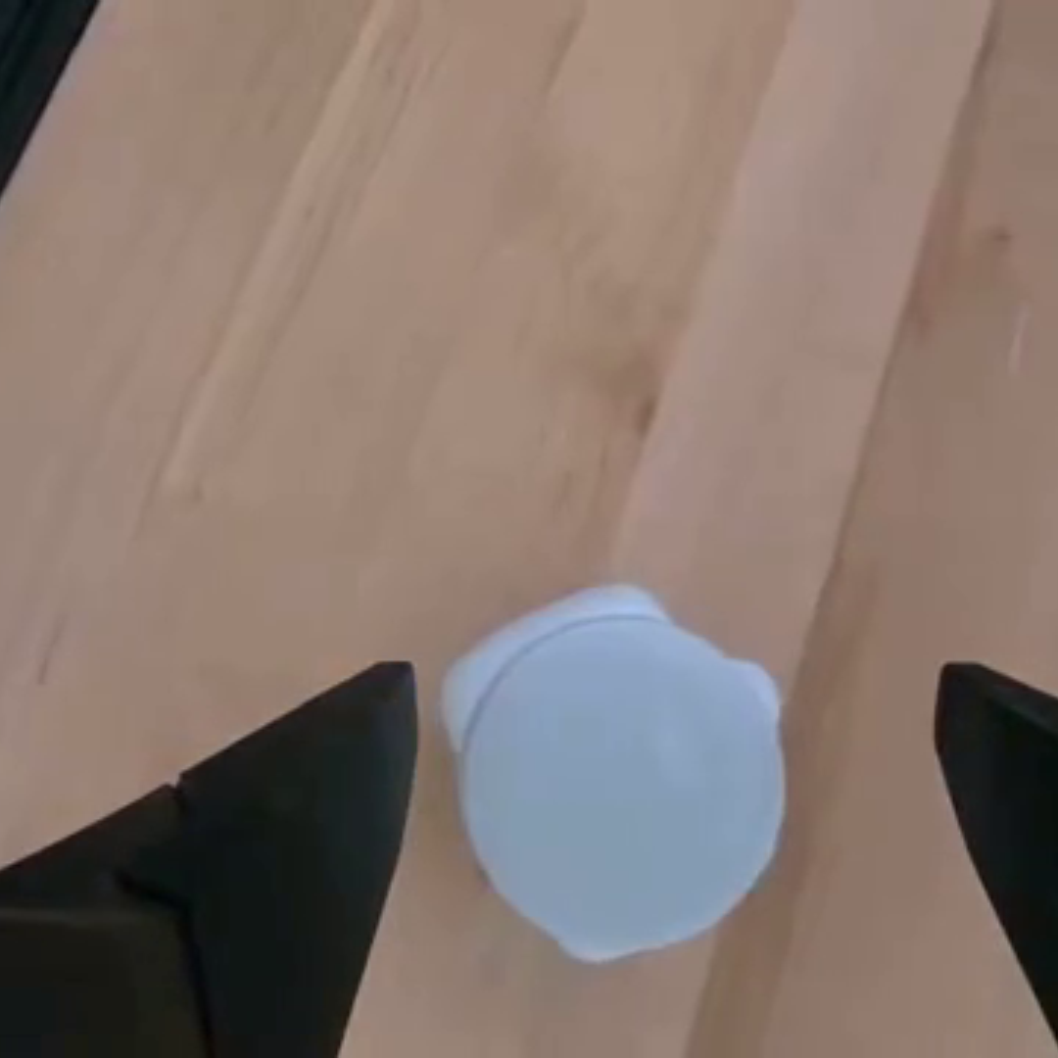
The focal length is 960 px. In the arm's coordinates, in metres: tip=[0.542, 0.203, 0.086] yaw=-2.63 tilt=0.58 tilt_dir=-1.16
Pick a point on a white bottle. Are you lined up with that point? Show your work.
White bottle: at (612, 771)
Going straight down, the gripper lands at: (684, 700)
Offset right in the image ≈ -0.008 m
Offset up in the image ≈ -0.008 m
Image right, in the arm's axes = (cos(yaw), sin(yaw)) = (cos(-2.63), sin(-2.63)) = (-0.872, -0.490)
Image up, in the arm's axes = (-sin(yaw), cos(yaw)) = (0.490, -0.872)
Move = offset right × image right + offset up × image up = -0.008 × (-0.872, -0.490) + (-0.008) × (0.490, -0.872) = (0.003, 0.011) m
Goal = tip + move = (0.542, 0.203) + (0.003, 0.011) = (0.545, 0.214) m
Length of the move = √(0.003² + 0.011²) = 0.011 m
Lined up (within 0.02 m)? 0.011 < 0.02, so yes
